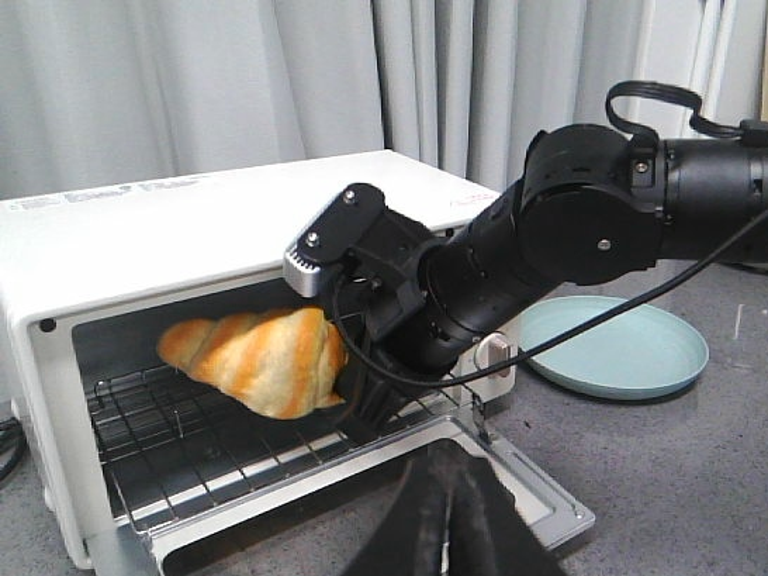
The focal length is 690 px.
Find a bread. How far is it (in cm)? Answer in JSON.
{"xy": [276, 359], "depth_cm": 46.3}
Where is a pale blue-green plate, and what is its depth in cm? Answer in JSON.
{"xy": [642, 355], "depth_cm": 73.2}
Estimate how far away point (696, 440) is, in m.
0.612
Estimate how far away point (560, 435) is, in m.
0.611
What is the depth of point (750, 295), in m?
0.889
